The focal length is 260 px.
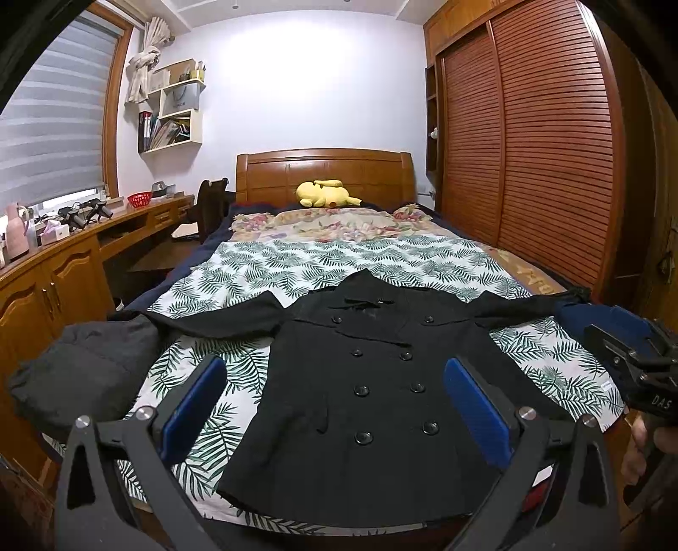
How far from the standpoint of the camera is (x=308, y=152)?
190.6 centimetres

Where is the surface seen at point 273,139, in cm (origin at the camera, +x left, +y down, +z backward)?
(51.9, -117.5, -186.8)

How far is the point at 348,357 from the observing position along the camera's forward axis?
0.48 metres

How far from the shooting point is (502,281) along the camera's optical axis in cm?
74.2

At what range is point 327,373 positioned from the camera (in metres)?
0.43

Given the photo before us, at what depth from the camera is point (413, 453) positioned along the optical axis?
10.54 inches

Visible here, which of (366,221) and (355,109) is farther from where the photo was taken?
(355,109)

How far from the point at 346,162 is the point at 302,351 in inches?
71.66

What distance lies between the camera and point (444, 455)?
25.8cm

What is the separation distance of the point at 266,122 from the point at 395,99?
111.3 cm

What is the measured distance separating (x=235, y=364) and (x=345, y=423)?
25.0cm

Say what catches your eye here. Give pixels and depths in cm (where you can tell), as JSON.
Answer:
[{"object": "long wooden desk", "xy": [127, 221], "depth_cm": 114.2}, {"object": "crumpled dark grey padded garment", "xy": [85, 373]}, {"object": "black double-breasted button-front coat", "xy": [360, 407], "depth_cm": 35.7}, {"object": "wooden headboard", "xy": [322, 170], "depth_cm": 192.1}, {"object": "red mesh basket", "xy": [140, 198]}, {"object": "yellow plush toy", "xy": [324, 193], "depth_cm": 179.7}]

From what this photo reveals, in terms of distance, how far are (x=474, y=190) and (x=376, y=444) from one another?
1524 mm

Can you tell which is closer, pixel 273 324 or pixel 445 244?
pixel 273 324

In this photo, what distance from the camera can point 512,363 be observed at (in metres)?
0.39

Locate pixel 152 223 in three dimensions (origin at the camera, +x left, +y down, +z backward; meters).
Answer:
(1.198, -0.381, -1.353)

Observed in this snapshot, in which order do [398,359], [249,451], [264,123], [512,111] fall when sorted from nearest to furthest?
[249,451] → [398,359] → [512,111] → [264,123]

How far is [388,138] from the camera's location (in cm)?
195.7
